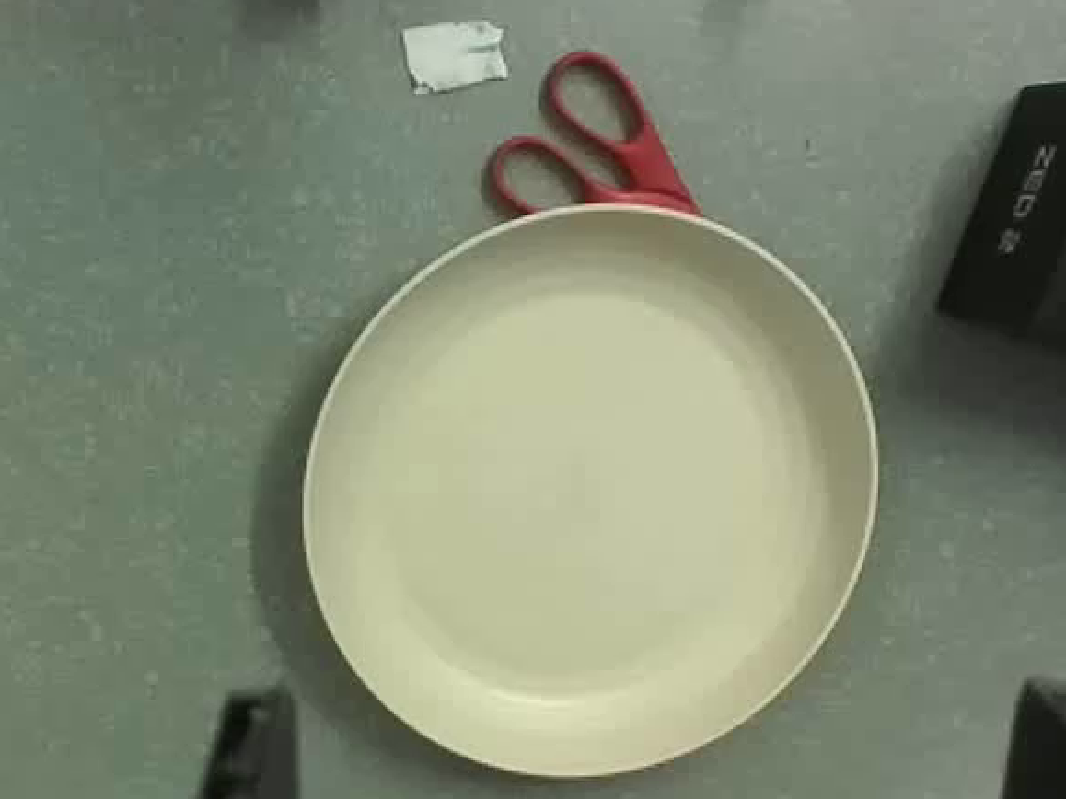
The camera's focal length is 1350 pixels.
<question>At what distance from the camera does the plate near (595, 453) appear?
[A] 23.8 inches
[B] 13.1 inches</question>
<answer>[A] 23.8 inches</answer>
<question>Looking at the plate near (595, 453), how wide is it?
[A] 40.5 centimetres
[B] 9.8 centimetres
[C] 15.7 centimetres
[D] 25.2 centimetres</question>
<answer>[D] 25.2 centimetres</answer>
